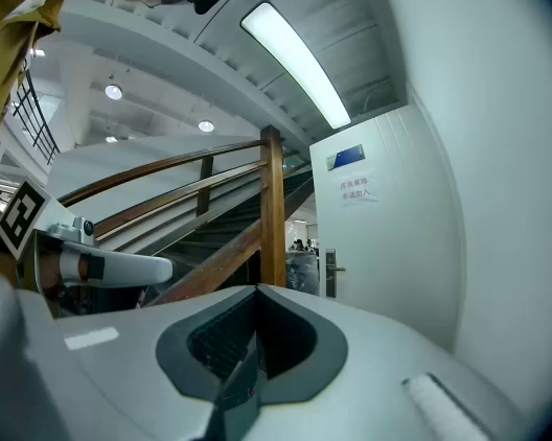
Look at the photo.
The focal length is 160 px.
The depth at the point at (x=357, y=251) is 97.3 cm.
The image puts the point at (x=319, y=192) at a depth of 119.5 cm.
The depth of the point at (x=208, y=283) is 92.6 cm.
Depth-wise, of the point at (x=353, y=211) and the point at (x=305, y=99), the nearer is the point at (x=353, y=211).
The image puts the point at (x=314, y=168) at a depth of 123.4 cm.
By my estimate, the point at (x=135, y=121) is 139.1 cm from the camera.
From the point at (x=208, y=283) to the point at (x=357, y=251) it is 97.5 cm.
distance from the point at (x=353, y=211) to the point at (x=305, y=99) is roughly 120.4 cm
